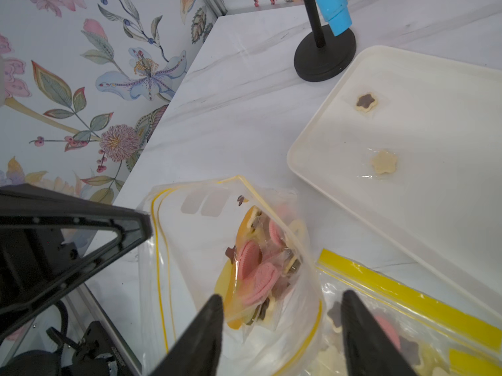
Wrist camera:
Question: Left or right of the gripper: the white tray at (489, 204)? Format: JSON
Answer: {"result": "right"}

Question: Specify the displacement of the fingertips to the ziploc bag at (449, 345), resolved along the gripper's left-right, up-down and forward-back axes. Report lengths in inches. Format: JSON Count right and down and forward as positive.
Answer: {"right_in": 6.4, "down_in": 5.4, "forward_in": 2.6}

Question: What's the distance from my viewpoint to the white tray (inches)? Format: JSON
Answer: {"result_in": 9.1}

